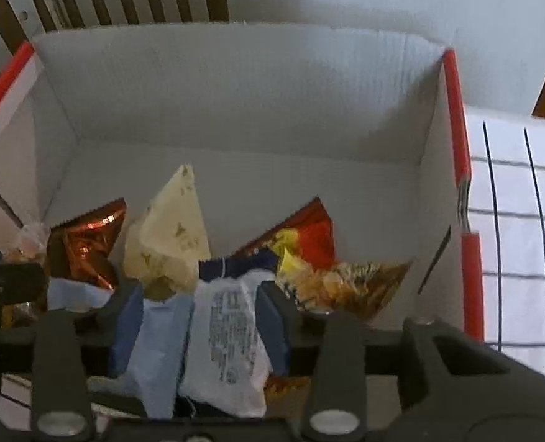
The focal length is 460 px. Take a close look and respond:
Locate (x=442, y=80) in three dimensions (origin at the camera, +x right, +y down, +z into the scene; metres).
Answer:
(0.097, -0.076, 0.240)

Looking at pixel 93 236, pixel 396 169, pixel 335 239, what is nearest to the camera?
pixel 93 236

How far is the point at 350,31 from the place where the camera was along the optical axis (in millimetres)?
246

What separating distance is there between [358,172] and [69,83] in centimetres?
21.9

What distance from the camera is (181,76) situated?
289 mm

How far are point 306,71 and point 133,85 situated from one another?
0.397 ft

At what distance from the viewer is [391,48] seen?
249 millimetres

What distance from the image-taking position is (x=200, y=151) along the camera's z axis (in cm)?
34.5

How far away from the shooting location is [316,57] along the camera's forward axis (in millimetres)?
264

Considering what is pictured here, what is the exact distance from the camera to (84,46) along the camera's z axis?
276 millimetres

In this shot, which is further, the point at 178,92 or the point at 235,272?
the point at 178,92

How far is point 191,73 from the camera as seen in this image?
28.7 cm

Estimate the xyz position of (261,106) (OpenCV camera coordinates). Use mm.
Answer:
(-7, -76, 302)

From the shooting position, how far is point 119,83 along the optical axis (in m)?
0.300

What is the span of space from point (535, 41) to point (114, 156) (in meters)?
1.084

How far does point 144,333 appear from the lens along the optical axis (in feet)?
0.672

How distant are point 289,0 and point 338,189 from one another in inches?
31.97

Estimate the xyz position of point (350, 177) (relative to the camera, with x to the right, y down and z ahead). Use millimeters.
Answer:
(56, -30, 325)

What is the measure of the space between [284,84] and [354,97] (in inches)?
1.79

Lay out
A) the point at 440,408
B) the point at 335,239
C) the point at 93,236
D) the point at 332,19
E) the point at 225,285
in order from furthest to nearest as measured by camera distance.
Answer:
the point at 332,19 → the point at 335,239 → the point at 93,236 → the point at 225,285 → the point at 440,408

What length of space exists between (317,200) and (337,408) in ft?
0.714

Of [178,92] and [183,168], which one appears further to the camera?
[178,92]

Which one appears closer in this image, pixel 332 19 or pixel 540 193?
pixel 540 193
